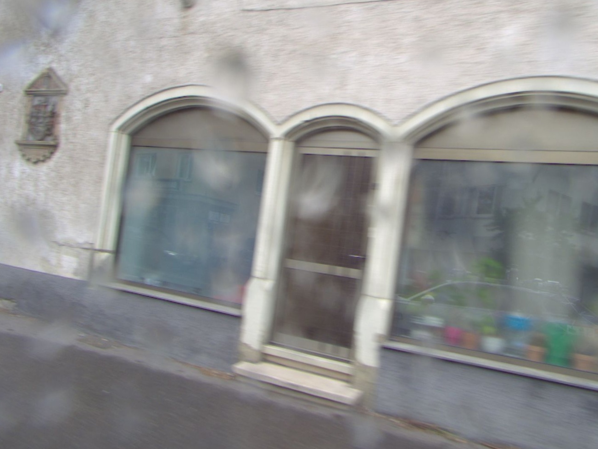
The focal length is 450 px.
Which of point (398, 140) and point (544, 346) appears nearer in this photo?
point (544, 346)

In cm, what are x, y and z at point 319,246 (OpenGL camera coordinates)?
(25, -24, -523)

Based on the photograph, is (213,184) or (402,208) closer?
(402,208)

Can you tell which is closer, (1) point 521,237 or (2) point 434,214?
(1) point 521,237

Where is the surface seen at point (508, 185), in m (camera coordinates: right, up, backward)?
(1.81, 0.32, -3.77)

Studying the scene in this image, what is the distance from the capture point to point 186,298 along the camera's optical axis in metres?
5.20

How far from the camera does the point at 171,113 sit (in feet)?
18.4

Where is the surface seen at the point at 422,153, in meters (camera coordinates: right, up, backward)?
(1.14, 0.63, -4.11)

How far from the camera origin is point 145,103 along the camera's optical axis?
5.66 metres

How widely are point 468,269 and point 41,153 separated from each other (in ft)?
18.3

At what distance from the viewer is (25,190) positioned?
6.51m

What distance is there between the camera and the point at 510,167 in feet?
12.5

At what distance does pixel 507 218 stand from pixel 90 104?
5.14 metres

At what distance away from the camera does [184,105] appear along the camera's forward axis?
216 inches

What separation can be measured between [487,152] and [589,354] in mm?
1804

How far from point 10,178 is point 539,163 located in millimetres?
6663

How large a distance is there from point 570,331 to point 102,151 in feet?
17.9

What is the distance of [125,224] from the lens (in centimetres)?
595

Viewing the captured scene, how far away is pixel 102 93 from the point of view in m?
5.95

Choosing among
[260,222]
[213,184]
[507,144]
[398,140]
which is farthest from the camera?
[213,184]

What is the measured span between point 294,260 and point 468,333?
1942 mm

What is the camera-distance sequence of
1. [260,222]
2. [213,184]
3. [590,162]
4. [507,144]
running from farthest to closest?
[213,184]
[260,222]
[507,144]
[590,162]

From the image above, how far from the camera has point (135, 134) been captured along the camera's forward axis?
5.93 m
